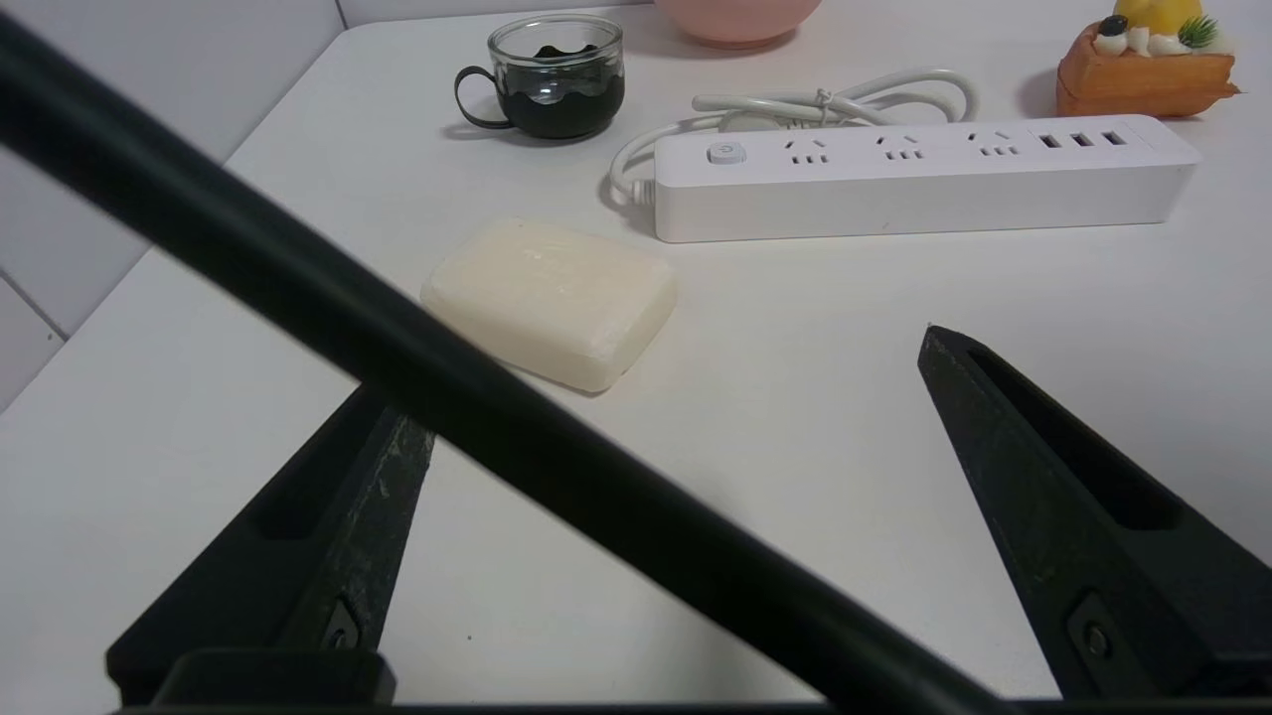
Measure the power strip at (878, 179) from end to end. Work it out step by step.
Actual size ≈ 23.0 cm
Edge pixels: (656, 189), (1193, 166)
Size in pixels = sqrt((1193 - 656)^2 + (189 - 166)^2) = 537 px
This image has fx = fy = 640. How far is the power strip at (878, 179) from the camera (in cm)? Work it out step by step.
Distance = focal length * actual size / size in pixels = 640 * 23.0 / 537 = 27.4 cm
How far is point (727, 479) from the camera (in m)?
0.209
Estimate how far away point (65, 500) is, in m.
0.220
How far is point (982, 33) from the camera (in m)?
0.462
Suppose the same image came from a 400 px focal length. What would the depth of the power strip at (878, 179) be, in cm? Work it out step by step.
Distance = focal length * actual size / size in pixels = 400 * 23.0 / 537 = 17.1 cm
